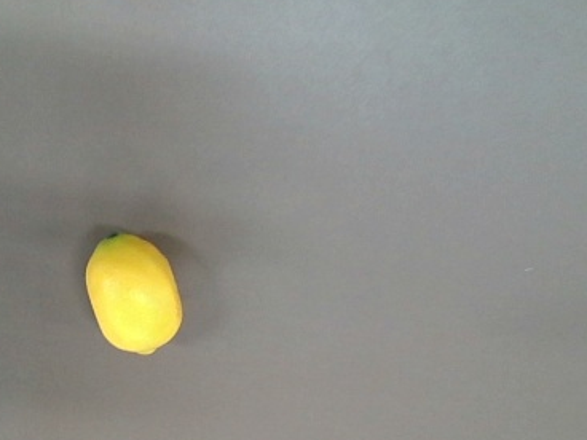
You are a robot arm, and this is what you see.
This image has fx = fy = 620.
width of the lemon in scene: 6 cm.
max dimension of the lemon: 9 cm.
